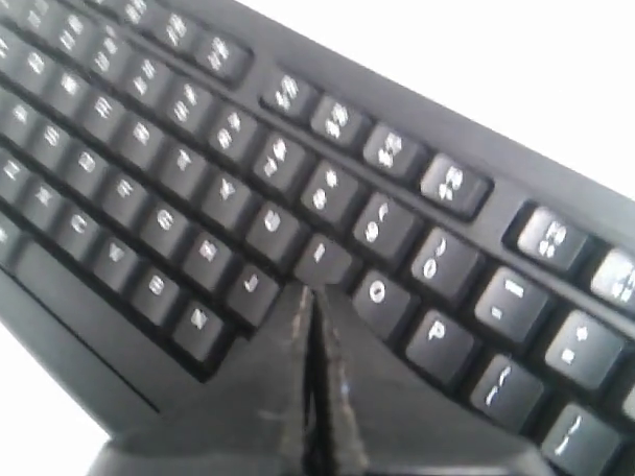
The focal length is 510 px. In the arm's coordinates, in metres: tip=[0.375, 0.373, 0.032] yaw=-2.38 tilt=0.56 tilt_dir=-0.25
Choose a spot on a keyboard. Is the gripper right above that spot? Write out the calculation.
Keyboard: pixel (184, 158)
Where the gripper would land: (342, 333)
Offset right in the image ≈ -0.055 m
Offset up in the image ≈ 0.054 m
Image right, in the arm's axes = (cos(yaw), sin(yaw)) = (cos(-2.38), sin(-2.38)) = (-0.724, -0.690)
Image up, in the arm's axes = (-sin(yaw), cos(yaw)) = (0.690, -0.724)
Move = offset right · image right + offset up · image up = -0.055 · (-0.724, -0.690) + 0.054 · (0.690, -0.724) = (0.077, -0.001) m
New position = tip + move = (0.375, 0.373) + (0.077, -0.001) = (0.452, 0.372) m
Length of the move = √(0.077² + (-0.001)²) = 0.077 m
Lined up (within 0.02 m)? 0.077 ≥ 0.02, so no
